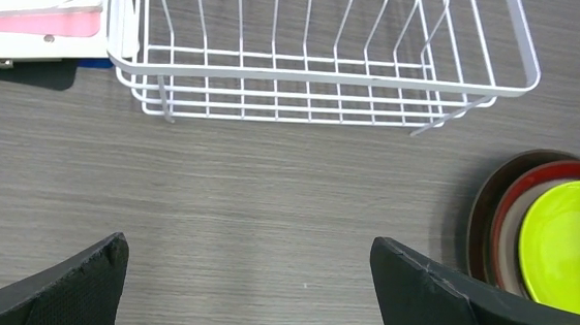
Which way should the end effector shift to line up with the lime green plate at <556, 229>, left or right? right
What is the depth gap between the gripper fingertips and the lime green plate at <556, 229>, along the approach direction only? 122 millimetres
